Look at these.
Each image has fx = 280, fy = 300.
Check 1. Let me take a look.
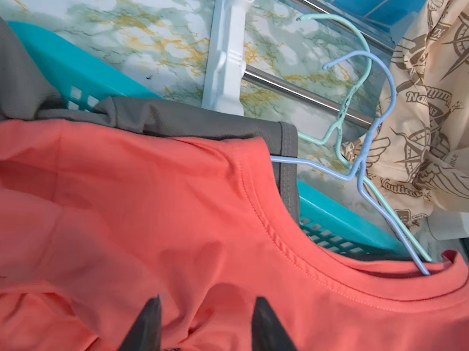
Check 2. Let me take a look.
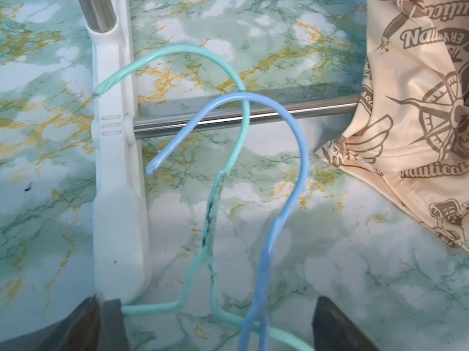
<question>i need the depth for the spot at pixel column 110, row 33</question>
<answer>20.3 cm.</answer>
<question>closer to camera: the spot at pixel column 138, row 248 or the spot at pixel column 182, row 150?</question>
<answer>The spot at pixel column 138, row 248.</answer>
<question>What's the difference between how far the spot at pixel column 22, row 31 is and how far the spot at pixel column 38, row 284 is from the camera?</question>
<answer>4.0 cm.</answer>
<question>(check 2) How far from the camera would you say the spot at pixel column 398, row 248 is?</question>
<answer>28.3 cm.</answer>
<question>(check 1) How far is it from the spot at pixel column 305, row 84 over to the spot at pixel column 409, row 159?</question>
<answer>16.7 cm.</answer>
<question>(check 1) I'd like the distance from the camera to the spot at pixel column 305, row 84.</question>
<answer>41.2 cm.</answer>
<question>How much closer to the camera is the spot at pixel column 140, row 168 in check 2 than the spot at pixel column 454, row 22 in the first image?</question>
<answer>16.0 cm.</answer>
